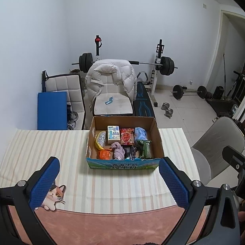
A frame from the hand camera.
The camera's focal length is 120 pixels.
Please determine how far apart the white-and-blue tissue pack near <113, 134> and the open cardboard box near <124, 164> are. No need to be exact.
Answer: Around 18 cm
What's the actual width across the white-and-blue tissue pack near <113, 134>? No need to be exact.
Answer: Around 6 cm
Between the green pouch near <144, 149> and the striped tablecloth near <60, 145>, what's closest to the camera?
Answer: The green pouch
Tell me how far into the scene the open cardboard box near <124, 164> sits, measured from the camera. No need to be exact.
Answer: Around 49 cm
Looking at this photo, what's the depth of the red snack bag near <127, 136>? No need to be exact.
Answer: Around 63 cm
